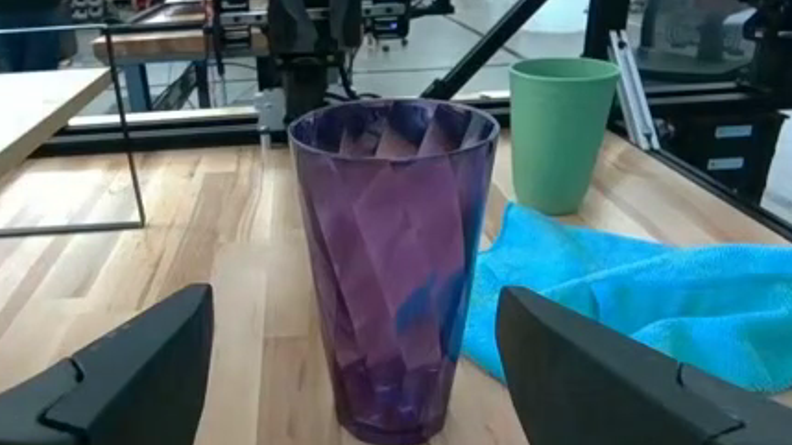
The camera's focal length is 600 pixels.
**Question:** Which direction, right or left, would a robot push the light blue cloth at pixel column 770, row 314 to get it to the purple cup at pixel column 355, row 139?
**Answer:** left

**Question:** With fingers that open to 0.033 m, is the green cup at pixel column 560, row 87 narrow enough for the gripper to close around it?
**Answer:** nope

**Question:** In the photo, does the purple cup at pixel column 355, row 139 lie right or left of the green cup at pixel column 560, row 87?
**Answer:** left

